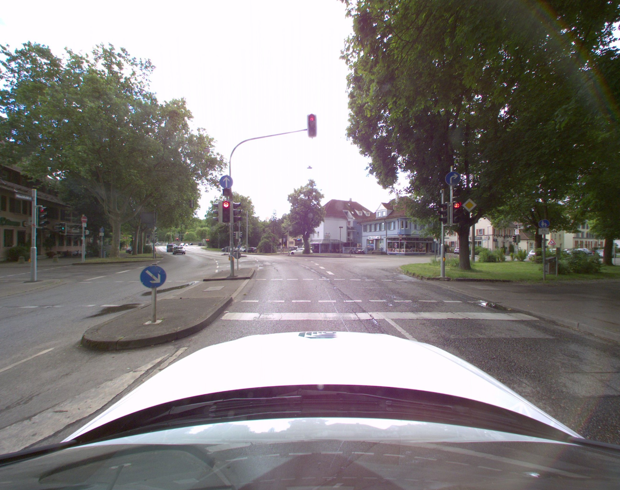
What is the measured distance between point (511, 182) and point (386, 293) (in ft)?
31.9

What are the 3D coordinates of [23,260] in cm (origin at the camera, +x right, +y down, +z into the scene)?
(-2450, 143, 1956)

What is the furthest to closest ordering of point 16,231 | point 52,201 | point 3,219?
point 52,201
point 16,231
point 3,219

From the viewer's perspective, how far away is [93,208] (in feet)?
88.7

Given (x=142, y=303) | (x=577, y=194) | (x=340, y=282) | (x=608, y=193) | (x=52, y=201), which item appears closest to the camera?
(x=142, y=303)

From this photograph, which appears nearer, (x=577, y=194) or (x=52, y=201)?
(x=577, y=194)

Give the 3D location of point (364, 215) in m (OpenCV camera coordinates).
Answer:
(13.75, -7.47, 63.03)

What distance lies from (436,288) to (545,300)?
278cm

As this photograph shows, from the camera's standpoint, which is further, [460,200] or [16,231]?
[16,231]

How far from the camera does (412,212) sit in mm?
14945

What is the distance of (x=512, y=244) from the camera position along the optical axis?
5148 cm

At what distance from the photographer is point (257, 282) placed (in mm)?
9273

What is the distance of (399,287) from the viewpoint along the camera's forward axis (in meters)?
8.47

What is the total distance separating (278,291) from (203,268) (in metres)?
10.8

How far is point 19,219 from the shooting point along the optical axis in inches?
882

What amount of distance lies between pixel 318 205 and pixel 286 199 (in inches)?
201

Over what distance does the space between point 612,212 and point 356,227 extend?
45.1 meters

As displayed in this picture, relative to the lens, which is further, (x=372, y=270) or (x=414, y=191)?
(x=414, y=191)

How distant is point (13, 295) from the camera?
7.49 metres

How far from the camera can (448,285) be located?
8.88 meters

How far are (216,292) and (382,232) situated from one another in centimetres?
4456

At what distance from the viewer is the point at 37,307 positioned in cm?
607

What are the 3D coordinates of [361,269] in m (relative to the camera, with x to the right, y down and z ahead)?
(3.11, 1.67, 15.19)
